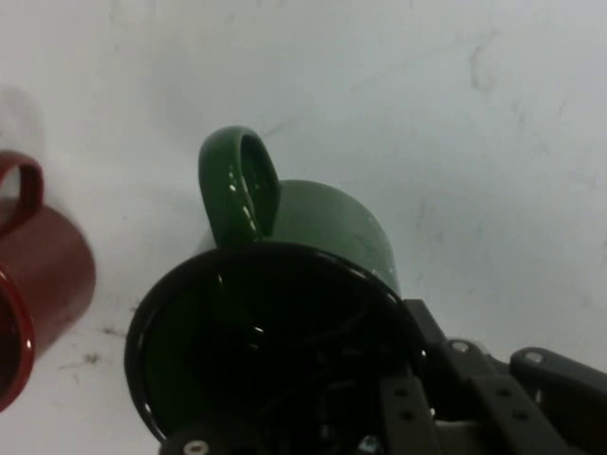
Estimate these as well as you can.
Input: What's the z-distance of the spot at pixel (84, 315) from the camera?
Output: approx. 14.1 inches
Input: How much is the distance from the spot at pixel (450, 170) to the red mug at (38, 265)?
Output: approx. 8.9 inches
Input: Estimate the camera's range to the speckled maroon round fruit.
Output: not in the image
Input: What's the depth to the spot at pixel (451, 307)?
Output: approx. 13.6 inches
